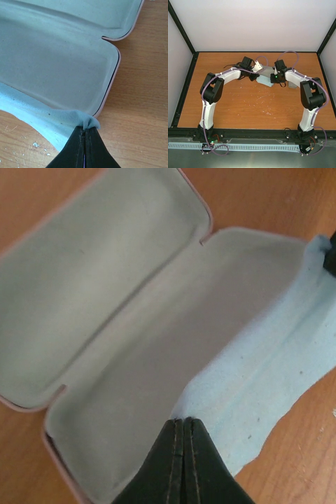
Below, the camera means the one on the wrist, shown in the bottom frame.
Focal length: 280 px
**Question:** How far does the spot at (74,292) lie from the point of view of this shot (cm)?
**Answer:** 18.0 cm

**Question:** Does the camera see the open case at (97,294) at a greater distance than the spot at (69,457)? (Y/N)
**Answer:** Y

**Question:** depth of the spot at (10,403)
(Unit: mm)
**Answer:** 159 mm

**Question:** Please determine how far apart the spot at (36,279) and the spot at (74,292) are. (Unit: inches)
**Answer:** 1.1 in

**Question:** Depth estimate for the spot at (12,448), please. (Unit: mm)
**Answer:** 152 mm

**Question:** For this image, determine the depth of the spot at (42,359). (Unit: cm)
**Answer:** 16.7 cm

